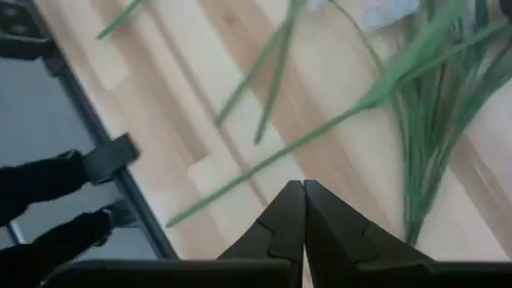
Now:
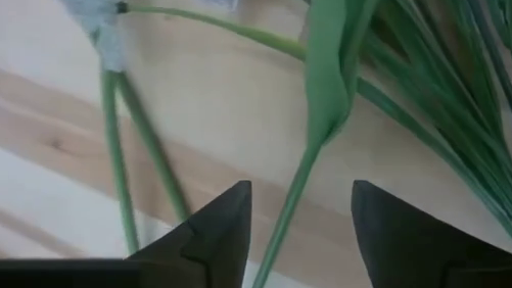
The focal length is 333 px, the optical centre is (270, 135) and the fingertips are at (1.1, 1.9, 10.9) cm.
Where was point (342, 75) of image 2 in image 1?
[391, 89]
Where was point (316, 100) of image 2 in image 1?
[372, 92]
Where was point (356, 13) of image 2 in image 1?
[414, 69]
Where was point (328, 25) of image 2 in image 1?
[400, 63]
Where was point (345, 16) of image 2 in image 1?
[408, 64]
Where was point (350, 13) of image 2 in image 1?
[410, 64]
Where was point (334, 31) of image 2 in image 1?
[401, 70]
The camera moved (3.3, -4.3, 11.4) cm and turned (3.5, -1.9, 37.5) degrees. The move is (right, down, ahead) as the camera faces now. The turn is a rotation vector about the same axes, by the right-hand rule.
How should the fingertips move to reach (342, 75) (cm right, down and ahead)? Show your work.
In image 1: (391, 89)
Lens distortion: small
With the camera's turn undone = (391, 89) rotated by (-3.5, 1.9, -37.5) degrees = (354, 41)
Disparity in y = 41 - 75 = -34 px
Pixels from centre = 41 - 135 = -94 px
Depth = (focal length · move down - pixels from centre · move ahead) / disparity = (333 · (-4.3) - (-94) · 11.4) / (-34) = (-1431.9 - (-1071.6)) / (-34) = -360.3 / (-34) = 10.6 cm
Right of the camera = (x - centre x) · depth / focal length = (342 - 270) · 10.6 / 333 = 2.3 cm
Down from the camera = (y - centre y) · depth / focal length = (75 - 135) · 10.6 / 333 = -1.9 cm
Offset = (right, down, depth) - fingertips = (2.3, -1.9, 10.6) - (1.1, 1.9, 10.9) = (1.2, -3.8, -0.3) cm
Is that point where the fingertips would close? no
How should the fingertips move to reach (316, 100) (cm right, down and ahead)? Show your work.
In image 1: (372, 92)
Lens distortion: small
With the camera's turn undone = (372, 92) rotated by (-3.5, 1.9, -37.5) degrees = (341, 54)
Disparity in y = 54 - 100 = -46 px
Pixels from centre = 54 - 135 = -81 px
Depth = (focal length · move down - pixels from centre · move ahead) / disparity = (333 · (-4.3) - (-81) · 11.4) / (-46) = (-1431.9 - (-923.4)) / (-46) = -508.5 / (-46) = 11.1 cm
Right of the camera = (x - centre x) · depth / focal length = (316 - 270) · 11.1 / 333 = 1.5 cm
Down from the camera = (y - centre y) · depth / focal length = (100 - 135) · 11.1 / 333 = -1.2 cm
Offset = (right, down, depth) - fingertips = (1.5, -1.2, 11.1) - (1.1, 1.9, 10.9) = (0.4, -3.1, 0.2) cm
Is that point where the fingertips would close? no
